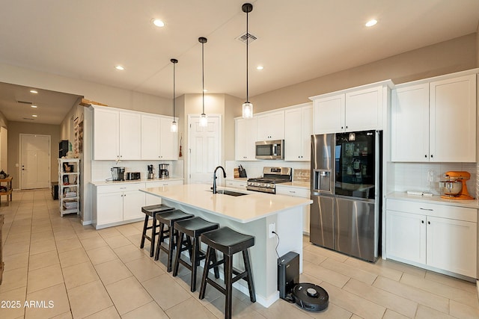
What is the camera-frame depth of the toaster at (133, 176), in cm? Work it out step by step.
Edges: (125, 176), (140, 176)
Physical size parallel to the image plane ≈ 36.4 cm
Apparent size = 140 − 125 = 15 px
Focal length ≈ 220 px
Distance = focal length × physical size ÷ apparent size = 220 × 36.4 ÷ 15 = 533.9 cm
